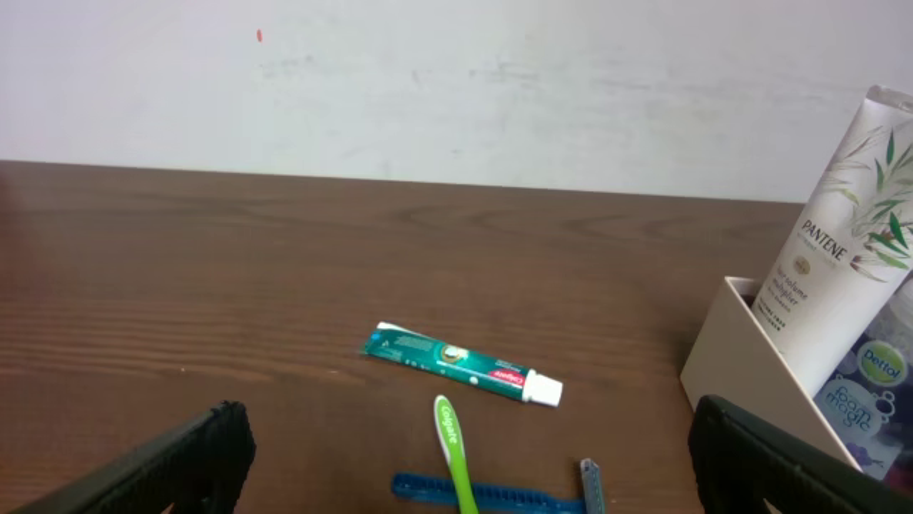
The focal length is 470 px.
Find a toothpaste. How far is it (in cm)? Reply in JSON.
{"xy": [397, 344], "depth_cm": 33.5}
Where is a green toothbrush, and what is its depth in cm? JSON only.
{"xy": [445, 416], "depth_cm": 27.9}
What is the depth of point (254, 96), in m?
0.550
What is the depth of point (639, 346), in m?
0.369
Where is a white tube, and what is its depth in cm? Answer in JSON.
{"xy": [842, 266], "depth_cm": 22.1}
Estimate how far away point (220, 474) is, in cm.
8.3
